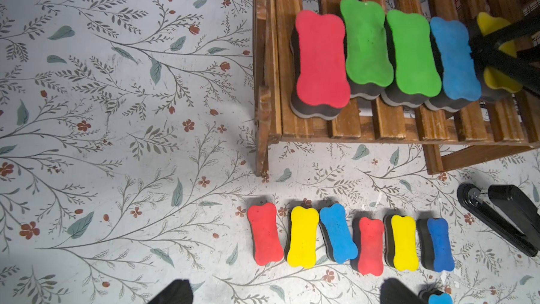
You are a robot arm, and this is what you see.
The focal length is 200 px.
Q1. am I lined up on the red eraser at pixel (262, 215) to within 4 cm
[1] No [2] Yes
A1. [1]

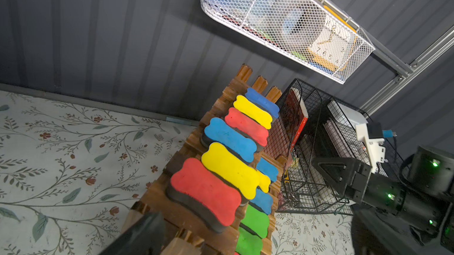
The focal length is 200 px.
Q2. am I lined up on the top red eraser at pixel (237, 120) to within 1.4 cm
[1] Yes [2] No
A2. [2]

